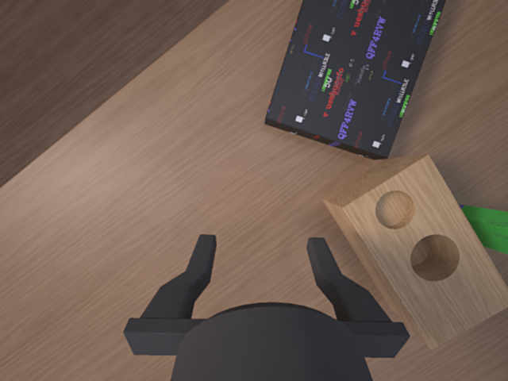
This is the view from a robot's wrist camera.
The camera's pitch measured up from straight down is 5 deg.
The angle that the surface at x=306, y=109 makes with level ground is 0 deg.
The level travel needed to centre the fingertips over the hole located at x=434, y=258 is 5 inches.
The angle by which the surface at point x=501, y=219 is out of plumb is 0 deg.
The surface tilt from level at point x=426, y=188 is 0 deg.
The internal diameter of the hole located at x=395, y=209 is 1 inch.
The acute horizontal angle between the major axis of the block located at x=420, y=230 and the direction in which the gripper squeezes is 55 deg.
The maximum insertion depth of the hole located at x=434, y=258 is 1 inch.
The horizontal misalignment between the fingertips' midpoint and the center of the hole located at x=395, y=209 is 3 inches.
